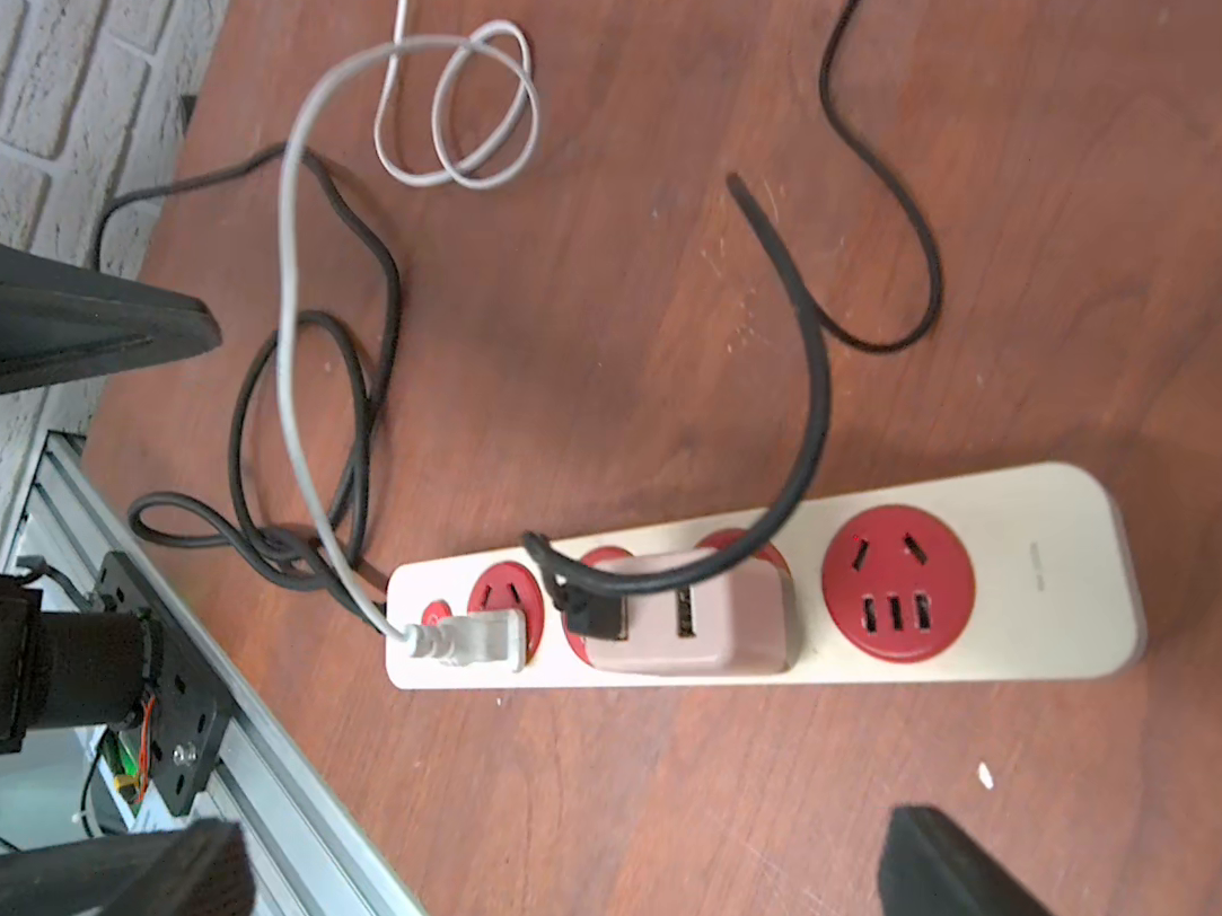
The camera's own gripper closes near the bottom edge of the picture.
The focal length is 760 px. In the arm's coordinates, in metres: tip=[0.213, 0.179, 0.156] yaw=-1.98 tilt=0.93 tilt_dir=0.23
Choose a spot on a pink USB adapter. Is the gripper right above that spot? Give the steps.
Pink USB adapter: at (695, 654)
Where the gripper would land: (912, 736)
Error right in the picture ≈ -0.032 m
Error up in the picture ≈ 0.020 m
Picture right, in the arm's axes = (cos(yaw), sin(yaw)) = (cos(-1.98), sin(-1.98)) = (-0.398, -0.917)
Picture up, in the arm's axes = (-sin(yaw), cos(yaw)) = (0.917, -0.398)
Move = error right × picture right + error up × picture up = -0.032 × (-0.398, -0.917) + 0.020 × (0.917, -0.398) = (0.031, 0.021) m
New position = tip + move = (0.213, 0.179) + (0.031, 0.021) = (0.244, 0.200) m
Distance to move = √(0.031² + 0.021²) = 0.037 m
Lined up (within 0.02 m)? 0.037 ≥ 0.02, so no
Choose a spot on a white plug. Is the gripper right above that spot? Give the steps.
White plug: at (472, 637)
Where the gripper would land: (912, 736)
Error right in the picture ≈ -0.129 m
Error up in the picture ≈ 0.023 m
Picture right, in the arm's axes = (cos(yaw), sin(yaw)) = (cos(-1.98), sin(-1.98)) = (-0.398, -0.917)
Picture up, in the arm's axes = (-sin(yaw), cos(yaw)) = (0.917, -0.398)
Move = error right × picture right + error up × picture up = -0.129 × (-0.398, -0.917) + 0.023 × (0.917, -0.398) = (0.072, 0.109) m
New position = tip + move = (0.213, 0.179) + (0.072, 0.109) = (0.285, 0.288) m
Distance to move = √(0.072² + 0.109²) = 0.131 m
Lined up (within 0.02 m)? 0.131 ≥ 0.02, so no
